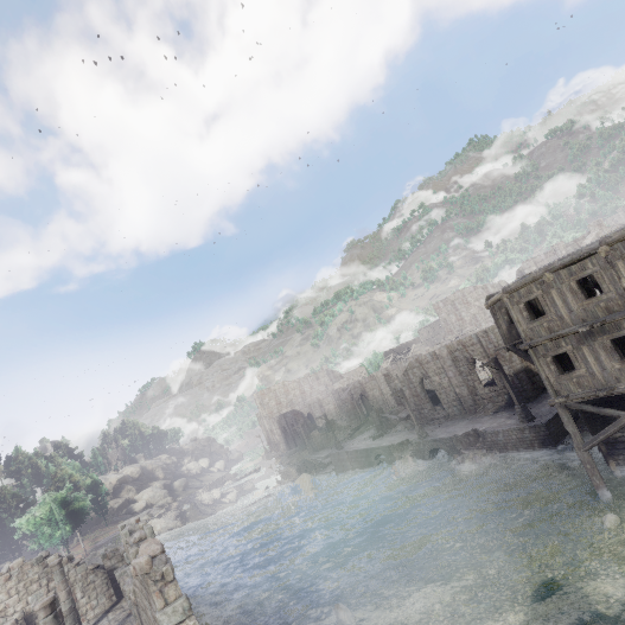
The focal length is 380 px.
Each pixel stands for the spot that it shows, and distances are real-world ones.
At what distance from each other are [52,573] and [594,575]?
24359 millimetres

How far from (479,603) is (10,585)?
77.4ft

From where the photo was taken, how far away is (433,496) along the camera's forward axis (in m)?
25.8

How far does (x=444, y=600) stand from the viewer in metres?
15.3

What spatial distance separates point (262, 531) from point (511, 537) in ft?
80.3

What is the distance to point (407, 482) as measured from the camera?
1202 inches

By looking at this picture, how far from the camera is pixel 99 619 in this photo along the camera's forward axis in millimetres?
19532

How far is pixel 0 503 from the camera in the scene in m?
60.0

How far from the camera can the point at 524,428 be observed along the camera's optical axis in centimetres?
2532

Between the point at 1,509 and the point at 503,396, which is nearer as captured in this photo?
the point at 503,396

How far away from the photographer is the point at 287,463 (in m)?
56.1

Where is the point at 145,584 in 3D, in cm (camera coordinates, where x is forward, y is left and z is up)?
(969, 450, -733)

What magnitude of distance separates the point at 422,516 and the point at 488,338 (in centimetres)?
1552

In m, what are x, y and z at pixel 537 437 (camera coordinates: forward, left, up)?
(24.73, -14.44, -8.14)

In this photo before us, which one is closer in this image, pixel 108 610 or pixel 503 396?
pixel 108 610

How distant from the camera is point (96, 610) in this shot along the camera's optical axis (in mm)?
20638

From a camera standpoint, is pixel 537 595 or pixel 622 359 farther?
pixel 622 359

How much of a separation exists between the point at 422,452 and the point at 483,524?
1376 centimetres

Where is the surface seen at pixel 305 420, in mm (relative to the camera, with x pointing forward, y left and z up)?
(67144, 1390, -19635)

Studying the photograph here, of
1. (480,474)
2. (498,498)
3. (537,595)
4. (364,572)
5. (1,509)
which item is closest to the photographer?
(537,595)

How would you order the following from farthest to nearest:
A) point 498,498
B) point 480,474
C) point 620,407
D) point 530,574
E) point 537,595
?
point 480,474 > point 498,498 > point 620,407 > point 530,574 > point 537,595

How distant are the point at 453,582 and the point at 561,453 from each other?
11.6 metres

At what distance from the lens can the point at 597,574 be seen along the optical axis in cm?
1339
